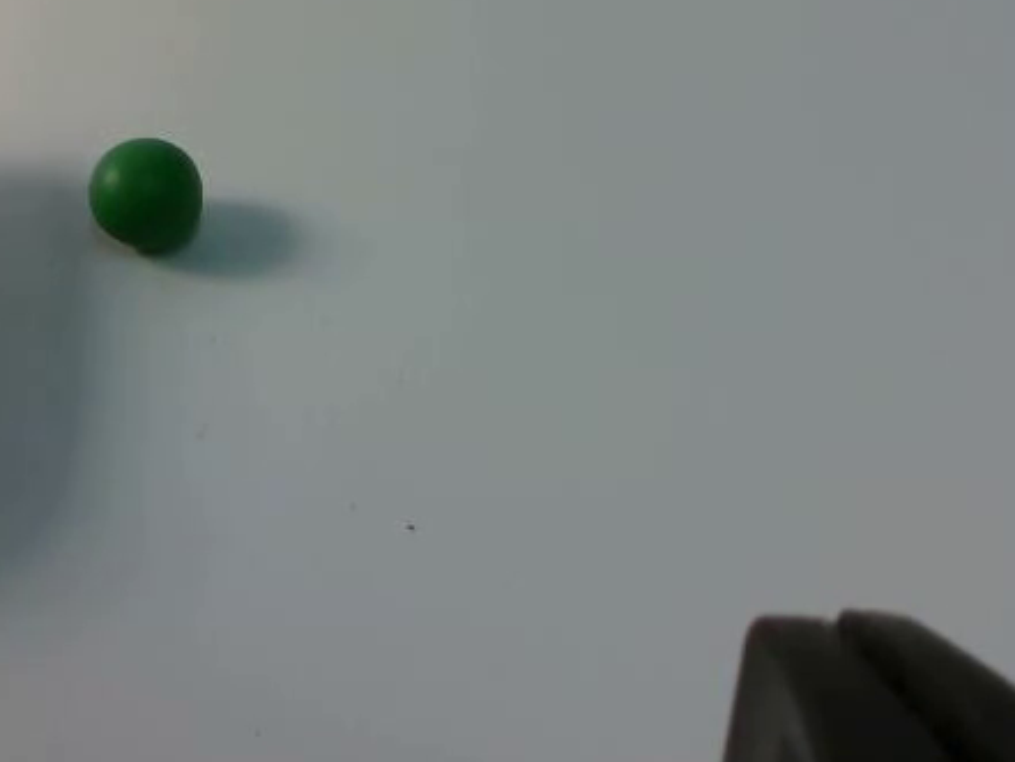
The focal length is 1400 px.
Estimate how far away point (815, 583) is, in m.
0.438
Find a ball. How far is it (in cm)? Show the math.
Pixel: (146, 194)
Opposite edges: (88, 197), (203, 197)
Size in pixels = 203 - 88 = 115 px
Physical size ≈ 4.4 cm
Depth = focal length × physical size / size in pixels = 1400 × 4.4 / 115 = 53.6 cm
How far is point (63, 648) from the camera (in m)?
0.444
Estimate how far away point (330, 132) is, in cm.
59.8
